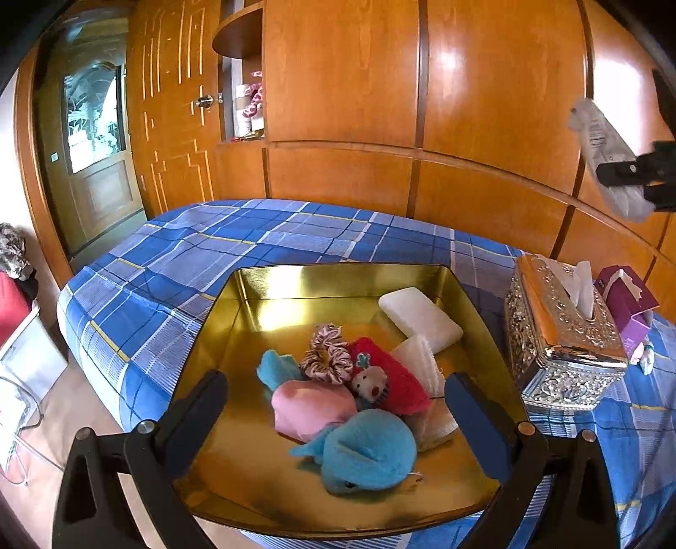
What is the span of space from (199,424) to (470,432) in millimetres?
98

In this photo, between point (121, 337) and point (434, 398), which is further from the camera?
point (121, 337)

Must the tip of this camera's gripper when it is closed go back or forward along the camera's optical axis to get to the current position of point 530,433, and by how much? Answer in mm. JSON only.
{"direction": "back", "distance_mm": 75}

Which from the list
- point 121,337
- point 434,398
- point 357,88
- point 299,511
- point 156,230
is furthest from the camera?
point 156,230

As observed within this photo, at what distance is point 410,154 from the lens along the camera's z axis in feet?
1.609

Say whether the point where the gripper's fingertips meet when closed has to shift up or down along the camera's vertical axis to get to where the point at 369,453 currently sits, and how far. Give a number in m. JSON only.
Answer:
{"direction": "down", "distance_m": 0.057}

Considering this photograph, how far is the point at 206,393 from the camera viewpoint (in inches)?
3.32

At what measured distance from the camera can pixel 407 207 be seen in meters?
0.564

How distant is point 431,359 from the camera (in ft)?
0.733

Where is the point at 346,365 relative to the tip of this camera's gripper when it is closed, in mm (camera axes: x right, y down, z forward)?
(9, 21, 72)

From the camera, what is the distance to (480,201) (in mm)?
483

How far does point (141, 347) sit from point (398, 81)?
25.76 inches

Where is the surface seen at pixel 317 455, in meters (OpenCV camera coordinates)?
(-0.013, 0.110, 0.153)

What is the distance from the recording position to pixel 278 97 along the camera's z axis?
497 millimetres

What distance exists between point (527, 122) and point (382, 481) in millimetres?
626

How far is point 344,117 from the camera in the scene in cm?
48.4

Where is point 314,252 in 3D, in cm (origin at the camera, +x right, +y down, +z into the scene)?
(-3.5, -7.2, 43.6)

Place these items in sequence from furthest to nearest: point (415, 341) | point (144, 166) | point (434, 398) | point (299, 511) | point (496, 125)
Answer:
point (144, 166), point (496, 125), point (415, 341), point (434, 398), point (299, 511)

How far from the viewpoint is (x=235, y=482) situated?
0.163m

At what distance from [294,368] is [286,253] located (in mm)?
264

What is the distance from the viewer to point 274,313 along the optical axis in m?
0.322

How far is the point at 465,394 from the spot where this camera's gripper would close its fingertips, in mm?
68

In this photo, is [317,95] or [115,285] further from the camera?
[317,95]

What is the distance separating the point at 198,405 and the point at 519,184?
62.6cm

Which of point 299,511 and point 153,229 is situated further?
point 153,229

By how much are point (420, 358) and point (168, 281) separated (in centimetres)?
40.0

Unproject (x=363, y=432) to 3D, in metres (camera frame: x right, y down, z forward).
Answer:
(0.017, 0.085, 0.143)
